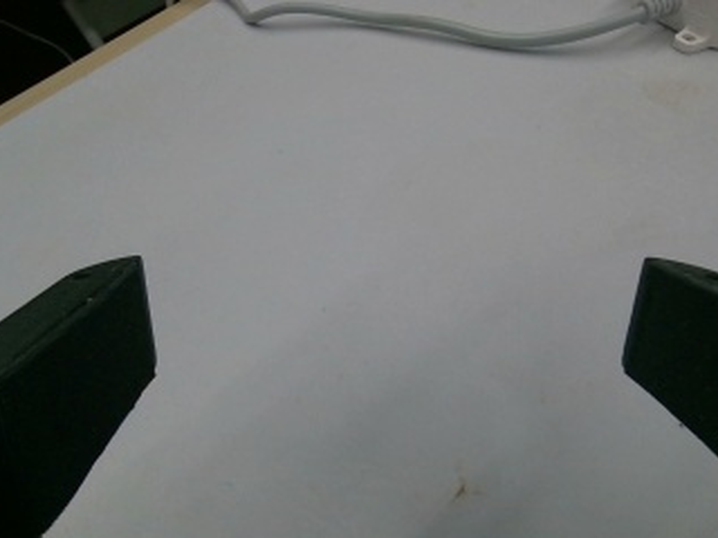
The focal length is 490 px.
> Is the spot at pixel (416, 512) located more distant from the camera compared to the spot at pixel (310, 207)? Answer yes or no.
no
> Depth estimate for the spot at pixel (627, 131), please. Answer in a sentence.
The range from the camera to the spot at pixel (627, 131) is 8.5 inches.
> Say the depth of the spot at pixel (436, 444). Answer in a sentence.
From the viewpoint of this photo, the spot at pixel (436, 444) is 6.1 inches away.
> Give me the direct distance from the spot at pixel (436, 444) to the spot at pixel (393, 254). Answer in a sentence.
The Euclidean distance from the spot at pixel (436, 444) to the spot at pixel (393, 254) measures 3.1 inches.
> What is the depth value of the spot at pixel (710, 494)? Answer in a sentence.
From the viewpoint of this photo, the spot at pixel (710, 494) is 5.2 inches away.
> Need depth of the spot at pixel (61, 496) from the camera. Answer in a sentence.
The spot at pixel (61, 496) lies at roughly 2.6 inches from the camera.
